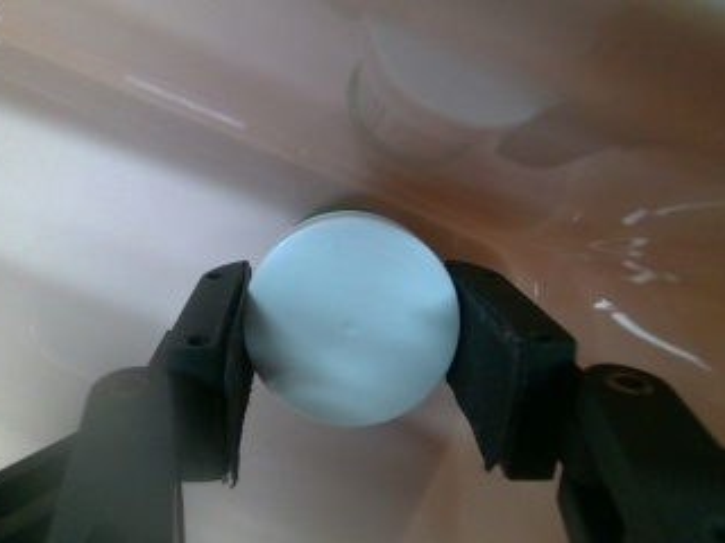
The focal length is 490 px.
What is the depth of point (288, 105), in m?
0.143
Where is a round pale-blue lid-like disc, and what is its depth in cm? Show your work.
Location: (352, 315)
Endpoints: (276, 246), (425, 395)
Apparent size = sqrt((425 - 276)**2 + (395 - 246)**2) = 211 px
Actual size ~ 3.9 cm
Distance from the camera = focal length * actual size / apparent size = 490 * 3.9 / 211 = 9.1 cm
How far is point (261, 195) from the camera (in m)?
0.148
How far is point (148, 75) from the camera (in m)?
0.144
